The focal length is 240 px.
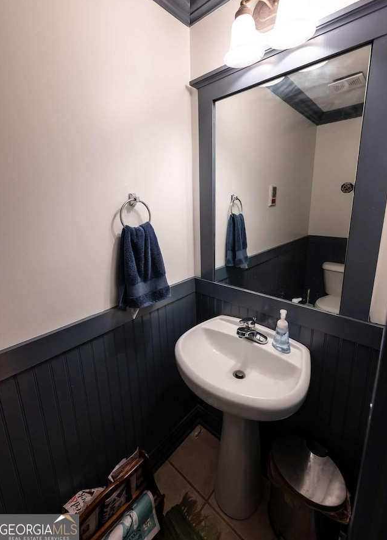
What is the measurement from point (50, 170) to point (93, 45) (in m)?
0.48

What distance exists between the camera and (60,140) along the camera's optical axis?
82 centimetres

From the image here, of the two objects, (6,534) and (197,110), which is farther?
(197,110)

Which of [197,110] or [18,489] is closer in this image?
[18,489]

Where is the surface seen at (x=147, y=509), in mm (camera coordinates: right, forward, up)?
(-196, 1054, -1029)

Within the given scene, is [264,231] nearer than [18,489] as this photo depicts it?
No

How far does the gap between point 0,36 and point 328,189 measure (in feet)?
3.92

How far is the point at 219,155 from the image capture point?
1278 mm

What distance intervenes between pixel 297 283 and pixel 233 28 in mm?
1052

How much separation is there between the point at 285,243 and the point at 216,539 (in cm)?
141

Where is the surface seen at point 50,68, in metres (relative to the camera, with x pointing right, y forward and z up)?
(-0.45, 0.77, 0.64)

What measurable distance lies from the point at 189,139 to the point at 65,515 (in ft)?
5.57

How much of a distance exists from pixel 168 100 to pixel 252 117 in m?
0.43

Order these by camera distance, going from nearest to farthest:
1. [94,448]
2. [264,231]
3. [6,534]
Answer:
[6,534] < [94,448] < [264,231]

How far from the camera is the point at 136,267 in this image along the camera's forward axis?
104 cm

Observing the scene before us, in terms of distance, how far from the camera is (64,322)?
925 mm

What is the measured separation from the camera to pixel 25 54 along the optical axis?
718mm

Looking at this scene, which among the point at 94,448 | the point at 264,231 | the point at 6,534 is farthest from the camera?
the point at 264,231

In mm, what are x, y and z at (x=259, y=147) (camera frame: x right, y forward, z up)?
(354, 1304, 657)

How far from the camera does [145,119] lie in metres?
1.05

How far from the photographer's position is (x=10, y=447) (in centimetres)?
82

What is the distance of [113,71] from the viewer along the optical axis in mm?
924

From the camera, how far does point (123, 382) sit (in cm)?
116
